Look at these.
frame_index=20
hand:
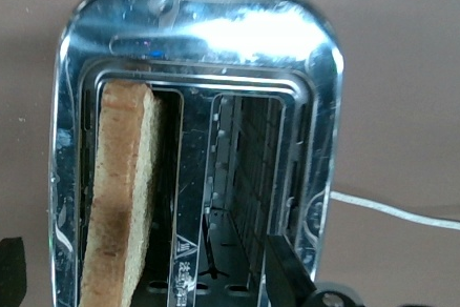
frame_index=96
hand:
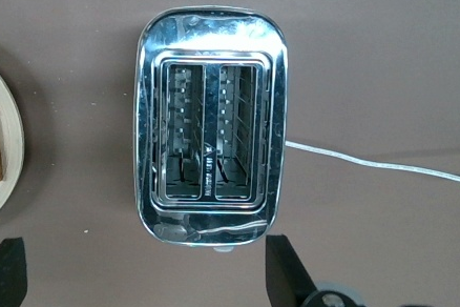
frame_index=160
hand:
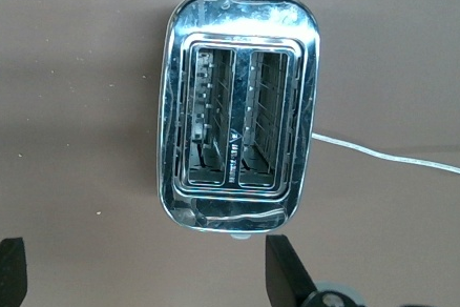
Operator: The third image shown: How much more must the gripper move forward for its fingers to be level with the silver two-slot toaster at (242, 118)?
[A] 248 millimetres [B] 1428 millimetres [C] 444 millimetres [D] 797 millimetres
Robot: A
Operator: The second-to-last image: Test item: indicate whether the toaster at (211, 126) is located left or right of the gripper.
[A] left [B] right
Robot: B
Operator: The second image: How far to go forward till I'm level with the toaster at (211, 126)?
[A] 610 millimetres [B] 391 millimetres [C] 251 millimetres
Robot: C
